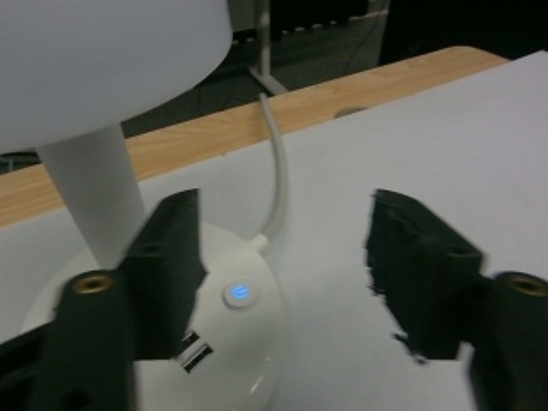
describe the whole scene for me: Two dark gripper fingers reach in from the left and right over a white surface. Between and behind them is a white device with a round base, a thick stem, a wide rounded top and a button glowing blue, with a cable running off the back. Past the wooden edge it's dark, with a pale metal leg or stand on the floor.
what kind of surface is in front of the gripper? It's a white tabletop with a light wood-look strip along the far edge.
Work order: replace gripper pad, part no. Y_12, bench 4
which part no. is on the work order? The part number is Y_12.
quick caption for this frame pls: A dark two-fingered gripper is open over the round white base of a lamp-like device on a table.
In this picture, how far from the camera is the thin white stem seen at (98, 194)? about 4.1 inches
What's the spatial distance between the thin white stem seen at (98, 194) and the spot at pixel (17, 393)? about 2.3 inches
